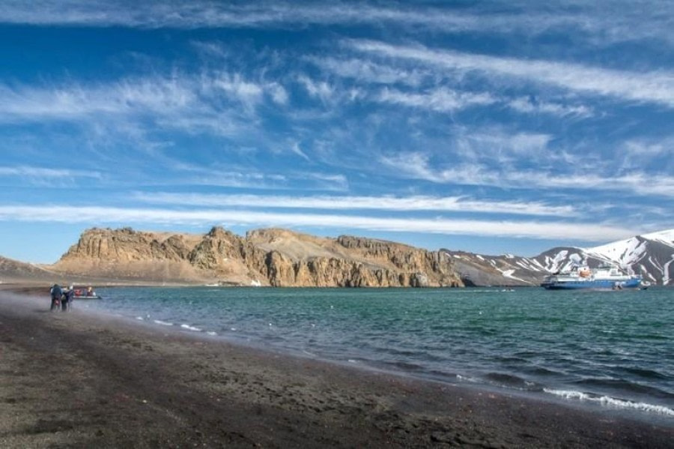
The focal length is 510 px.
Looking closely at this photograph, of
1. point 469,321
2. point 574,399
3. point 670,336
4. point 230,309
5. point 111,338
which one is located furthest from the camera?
point 230,309

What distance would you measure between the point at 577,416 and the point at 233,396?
849 centimetres

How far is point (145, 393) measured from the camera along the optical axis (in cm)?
1279

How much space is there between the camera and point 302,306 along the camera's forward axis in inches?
2714

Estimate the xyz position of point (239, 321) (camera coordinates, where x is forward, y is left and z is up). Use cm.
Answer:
(4294, 816, -806)

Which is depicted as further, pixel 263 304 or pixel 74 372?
pixel 263 304

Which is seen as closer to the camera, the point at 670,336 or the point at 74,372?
the point at 74,372

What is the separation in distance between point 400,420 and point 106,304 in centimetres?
6087

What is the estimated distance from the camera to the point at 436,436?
10.2m

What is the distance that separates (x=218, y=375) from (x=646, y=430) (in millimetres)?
11547

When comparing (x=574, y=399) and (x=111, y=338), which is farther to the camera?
(x=111, y=338)

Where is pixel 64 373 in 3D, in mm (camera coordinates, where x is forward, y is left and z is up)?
(14758, 7808, -4274)

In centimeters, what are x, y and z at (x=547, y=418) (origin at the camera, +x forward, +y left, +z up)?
(1210, -494, -456)

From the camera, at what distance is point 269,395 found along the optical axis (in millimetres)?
13438

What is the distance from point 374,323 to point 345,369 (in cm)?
2326

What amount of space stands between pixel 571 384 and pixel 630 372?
375 centimetres

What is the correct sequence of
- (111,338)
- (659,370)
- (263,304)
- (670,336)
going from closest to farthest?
(659,370) < (111,338) < (670,336) < (263,304)

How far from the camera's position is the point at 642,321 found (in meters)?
43.8

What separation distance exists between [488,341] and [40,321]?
2756cm

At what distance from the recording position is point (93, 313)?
147ft

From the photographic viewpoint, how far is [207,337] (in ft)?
93.6

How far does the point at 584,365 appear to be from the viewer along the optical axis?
67.9 ft

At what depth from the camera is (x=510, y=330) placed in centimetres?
3472
